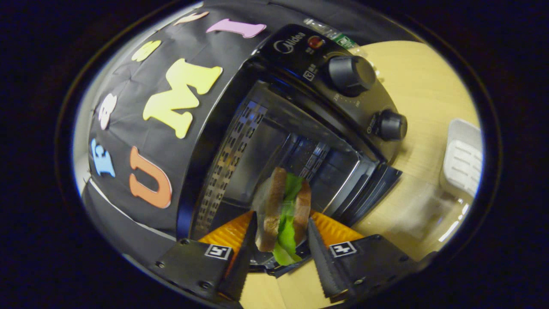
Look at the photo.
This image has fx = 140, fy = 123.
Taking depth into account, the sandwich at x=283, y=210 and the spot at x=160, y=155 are 59.1 centimeters apart.
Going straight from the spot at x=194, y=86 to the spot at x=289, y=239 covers 56.5 centimeters.
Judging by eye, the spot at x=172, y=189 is 45.2 centimeters from the camera.
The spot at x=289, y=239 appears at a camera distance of 9.9 centimeters.
